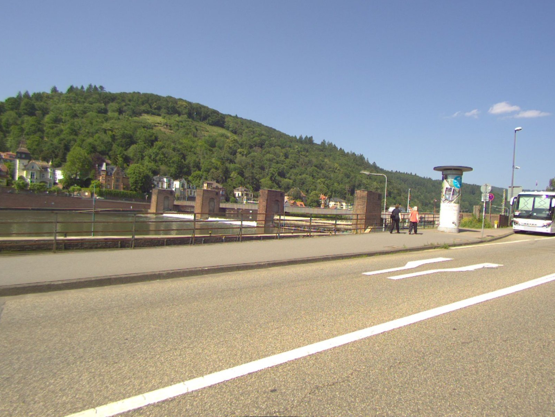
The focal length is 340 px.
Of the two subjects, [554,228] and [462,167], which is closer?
[462,167]

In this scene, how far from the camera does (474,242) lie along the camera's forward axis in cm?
1752

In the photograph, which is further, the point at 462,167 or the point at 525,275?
the point at 462,167

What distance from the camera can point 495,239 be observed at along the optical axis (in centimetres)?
1913

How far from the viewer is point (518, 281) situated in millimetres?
7536

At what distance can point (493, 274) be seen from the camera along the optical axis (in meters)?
8.37

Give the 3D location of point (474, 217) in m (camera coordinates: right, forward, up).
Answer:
(17.85, 31.21, -0.78)

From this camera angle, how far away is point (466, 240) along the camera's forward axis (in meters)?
17.6

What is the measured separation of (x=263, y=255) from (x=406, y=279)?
3.88 m

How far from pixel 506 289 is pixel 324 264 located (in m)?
4.18

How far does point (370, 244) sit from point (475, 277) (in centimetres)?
584

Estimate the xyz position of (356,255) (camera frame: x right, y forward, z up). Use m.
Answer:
(2.63, 11.45, -1.53)

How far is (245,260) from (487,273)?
19.9 ft

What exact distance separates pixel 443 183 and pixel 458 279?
17.6 metres

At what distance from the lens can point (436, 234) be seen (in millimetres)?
18842

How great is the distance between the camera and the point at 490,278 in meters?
7.90

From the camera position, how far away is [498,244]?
16.3m

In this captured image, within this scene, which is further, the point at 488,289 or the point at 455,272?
the point at 455,272

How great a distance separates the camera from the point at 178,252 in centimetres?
934

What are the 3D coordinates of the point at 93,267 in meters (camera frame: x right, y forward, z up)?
(-3.92, 7.18, -1.21)

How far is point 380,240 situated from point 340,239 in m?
1.72

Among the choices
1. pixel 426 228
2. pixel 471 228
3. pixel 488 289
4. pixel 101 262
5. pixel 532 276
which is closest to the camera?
pixel 488 289

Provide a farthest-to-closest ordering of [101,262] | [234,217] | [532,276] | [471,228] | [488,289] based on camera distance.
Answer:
[471,228] > [234,217] > [532,276] > [101,262] > [488,289]
